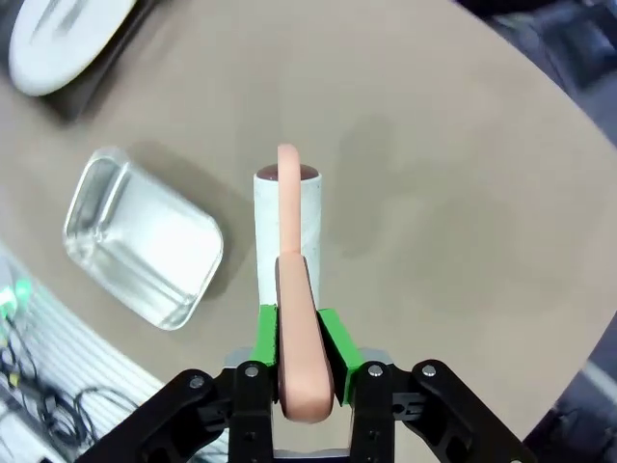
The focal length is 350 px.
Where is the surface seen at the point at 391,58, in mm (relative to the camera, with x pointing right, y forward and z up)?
(89, 335, 193)

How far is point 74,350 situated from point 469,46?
0.858 metres

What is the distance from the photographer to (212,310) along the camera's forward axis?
0.392 metres

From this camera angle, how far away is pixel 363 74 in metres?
0.341

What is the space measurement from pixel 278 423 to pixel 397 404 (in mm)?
363

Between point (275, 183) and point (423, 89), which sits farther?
point (423, 89)

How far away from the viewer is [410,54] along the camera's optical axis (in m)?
0.333

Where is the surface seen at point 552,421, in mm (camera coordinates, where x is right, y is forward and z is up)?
(1097, 1141, -826)

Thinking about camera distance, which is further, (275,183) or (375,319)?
(375,319)

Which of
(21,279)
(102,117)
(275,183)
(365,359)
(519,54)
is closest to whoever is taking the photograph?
(365,359)

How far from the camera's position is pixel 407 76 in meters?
0.337

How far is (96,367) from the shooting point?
1.949 ft

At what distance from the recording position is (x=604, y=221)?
341 mm

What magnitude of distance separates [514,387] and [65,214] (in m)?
0.648

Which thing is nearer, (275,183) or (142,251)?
(275,183)

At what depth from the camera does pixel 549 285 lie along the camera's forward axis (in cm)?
36.0

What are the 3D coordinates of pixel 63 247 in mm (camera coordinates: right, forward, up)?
(-340, 398, -13)

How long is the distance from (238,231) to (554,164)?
380 mm

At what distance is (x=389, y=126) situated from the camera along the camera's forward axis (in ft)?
1.141

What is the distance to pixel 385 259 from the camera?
1.211 feet

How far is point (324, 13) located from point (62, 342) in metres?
0.770

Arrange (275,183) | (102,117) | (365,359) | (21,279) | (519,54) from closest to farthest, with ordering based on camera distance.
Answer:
1. (365,359)
2. (275,183)
3. (519,54)
4. (102,117)
5. (21,279)

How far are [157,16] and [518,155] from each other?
46.1cm
